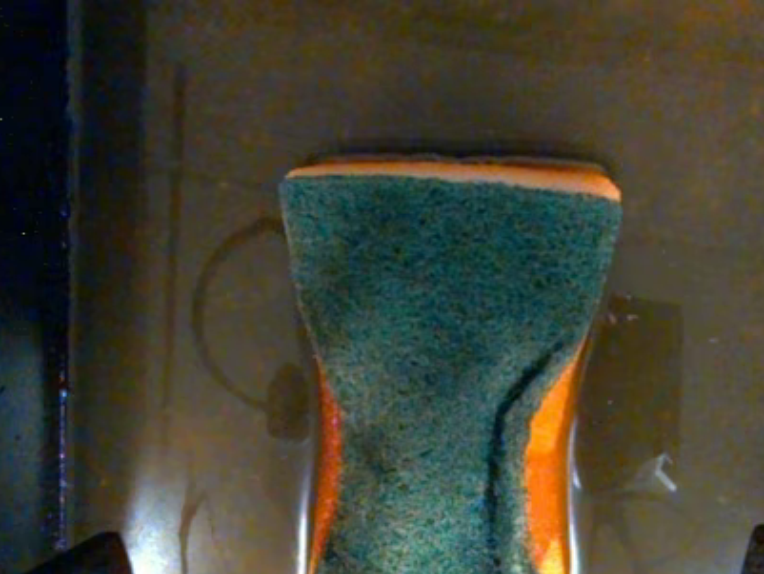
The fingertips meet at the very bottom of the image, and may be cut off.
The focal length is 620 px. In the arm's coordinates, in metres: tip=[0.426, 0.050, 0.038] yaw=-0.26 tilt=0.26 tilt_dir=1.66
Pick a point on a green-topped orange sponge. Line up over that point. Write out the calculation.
Green-topped orange sponge: at (450, 412)
Going straight down, the gripper lands at: (444, 519)
Error right in the image ≈ 0.001 m
Error up in the image ≈ 0.020 m
Image right, in the arm's axes = (cos(yaw), sin(yaw)) = (cos(-0.26), sin(-0.26)) = (0.966, -0.257)
Image up, in the arm's axes = (-sin(yaw), cos(yaw)) = (0.257, 0.966)
Move = error right × image right + error up × image up = 0.001 × (0.966, -0.257) + 0.020 × (0.257, 0.966) = (0.006, 0.019) m
Goal = tip + move = (0.426, 0.050) + (0.006, 0.019) = (0.432, 0.069) m
Length of the move = √(0.006² + 0.019²) = 0.01992 m
Lined up before the move (within 0.02 m)? 0.01992 < 0.02, so yes
